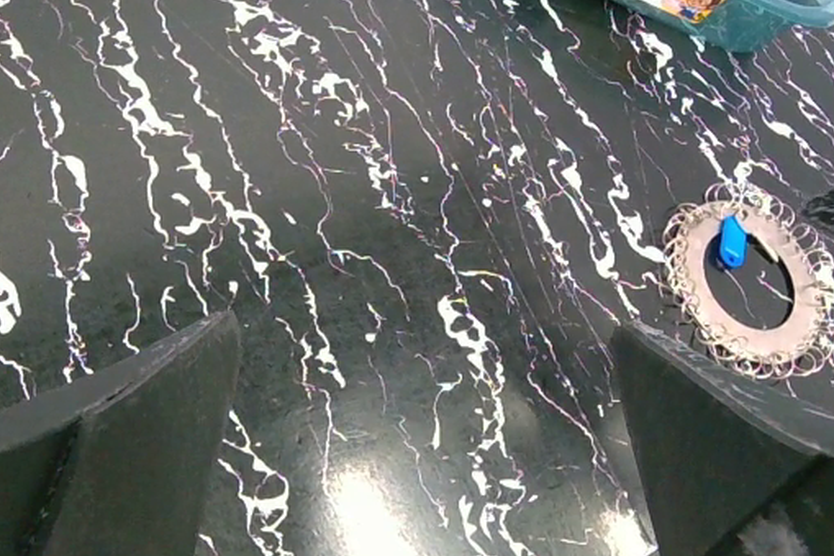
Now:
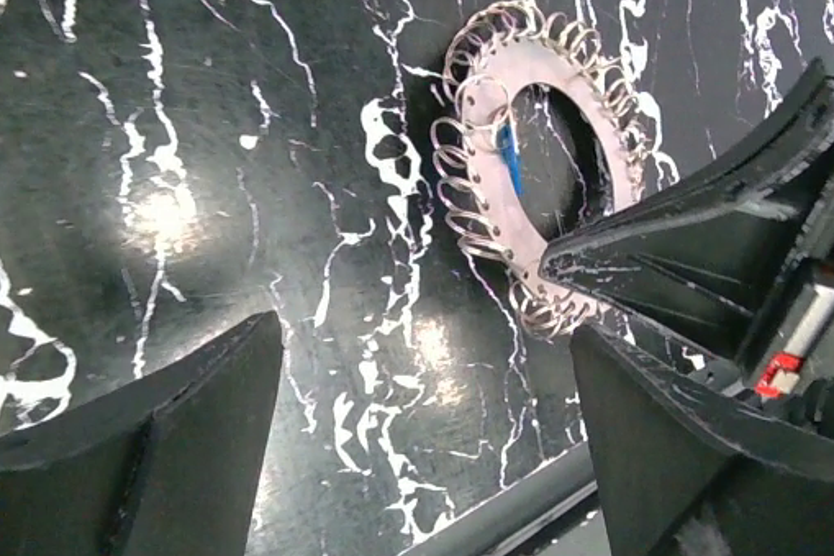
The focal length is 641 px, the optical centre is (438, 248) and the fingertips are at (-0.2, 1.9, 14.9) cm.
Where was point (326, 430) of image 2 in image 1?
[457, 525]
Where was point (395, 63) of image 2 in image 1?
[453, 272]
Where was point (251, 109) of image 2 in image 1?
[369, 318]
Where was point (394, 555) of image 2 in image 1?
out of view
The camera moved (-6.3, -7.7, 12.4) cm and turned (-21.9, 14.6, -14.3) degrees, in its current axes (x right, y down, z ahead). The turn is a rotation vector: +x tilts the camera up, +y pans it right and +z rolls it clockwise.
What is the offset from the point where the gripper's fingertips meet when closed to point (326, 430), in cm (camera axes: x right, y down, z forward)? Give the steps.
Same point in image 1: (457, 525)
Lens distortion: small
Corrected for the turn = (457, 525) rotated by (21.9, -14.6, 14.3) degrees = (259, 247)
Shift in y = 247 - 430 = -183 px
Pixels from centre = 247 - 248 = -1 px
Depth = (focal length * move down - pixels from centre * move ahead) / shift = (641 * (-7.7) - (-1) * 12.4) / (-183) = (-4935.7 - (-12.4)) / (-183) = -4923.3 / (-183) = 26.9 cm
Right of the camera = (x - centre x) * depth / focal length = (326 - 438) * 26.9 / 641 = -4.7 cm
Down from the camera = (y - centre y) * depth / focal length = (430 - 248) * 26.9 / 641 = 7.6 cm
From the fingertips = (right, down, depth) - fingertips = (-4.7, 7.6, 26.9) - (-0.2, 1.9, 14.9) = (-4.5, 5.7, 12.0) cm
Is that point where the fingertips would close? no
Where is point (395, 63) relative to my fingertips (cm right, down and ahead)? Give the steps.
Same point in image 1: (453, 272)
Lens distortion: small
Corrected for the turn = (453, 272) rotated by (21.9, -14.6, 14.3) degrees = (308, -3)
Shift in x = 308 - 395 = -87 px
Pixels from centre = 308 - 438 = -130 px
Depth = (focal length * move right - pixels from centre * move ahead) / shift = (641 * (-6.3) - (-130) * 12.4) / (-87) = (-4038.3 - (-1612)) / (-87) = -2426.3 / (-87) = 27.9 cm
Right of the camera = (x - centre x) * depth / focal length = (395 - 438) * 27.9 / 641 = -1.9 cm
Down from the camera = (y - centre y) * depth / focal length = (63 - 248) * 27.9 / 641 = -8.1 cm
From the fingertips = (right, down, depth) - fingertips = (-1.9, -8.1, 27.9) - (-0.2, 1.9, 14.9) = (-1.7, -10.0, 13.0) cm
Is that point where the fingertips would close? no
